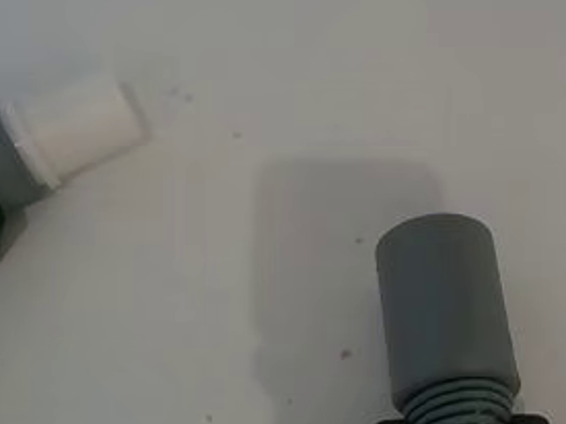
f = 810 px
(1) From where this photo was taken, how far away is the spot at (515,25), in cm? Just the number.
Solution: 22.4
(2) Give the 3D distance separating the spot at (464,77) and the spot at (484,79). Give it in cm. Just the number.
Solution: 0.6
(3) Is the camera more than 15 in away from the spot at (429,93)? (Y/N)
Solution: N.
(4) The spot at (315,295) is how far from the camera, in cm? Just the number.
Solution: 19.8
